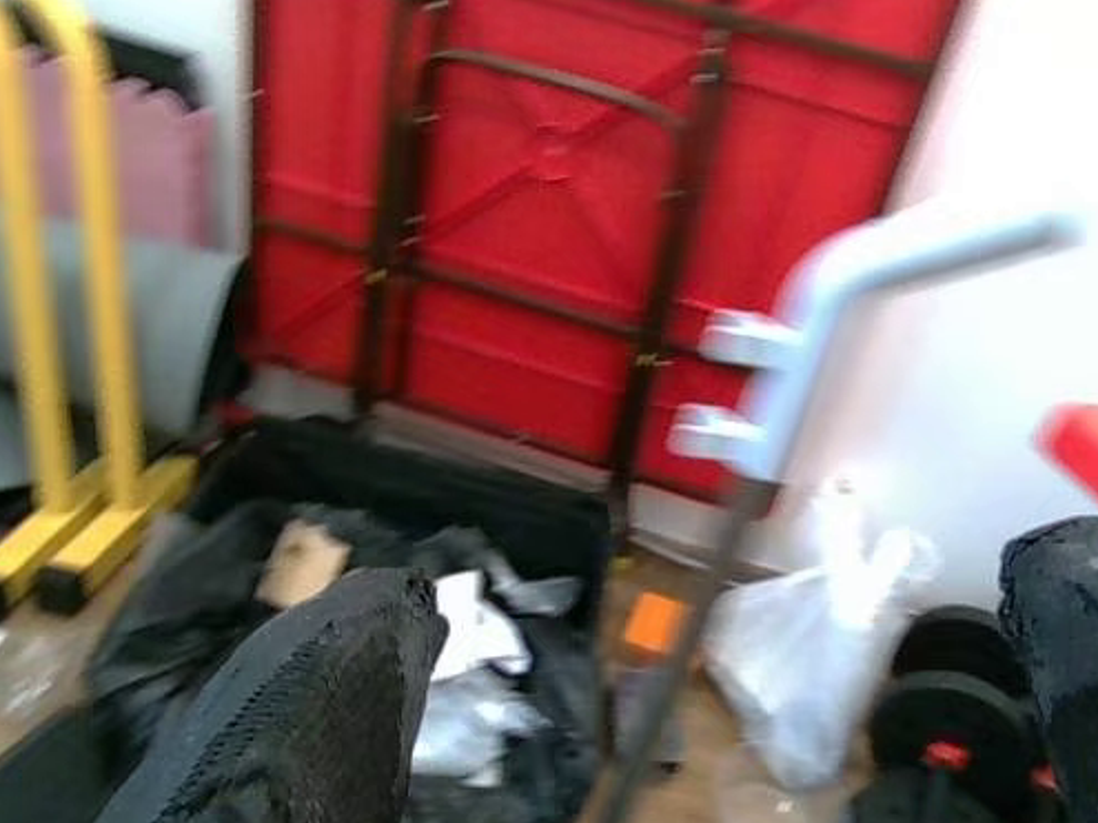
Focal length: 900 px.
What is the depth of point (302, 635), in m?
0.080
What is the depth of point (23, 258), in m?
1.048
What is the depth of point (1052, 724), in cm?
8.9
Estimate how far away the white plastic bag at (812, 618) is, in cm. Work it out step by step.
True size ~ 35.0 cm
Opposite edges: (753, 745), (862, 514)
Size in pixels = sqrt((862 - 753)**2 + (745 - 514)**2) = 255 px
Depth = focal length * true size / size in pixels = 900 * 35.0 / 255 = 123.5 cm
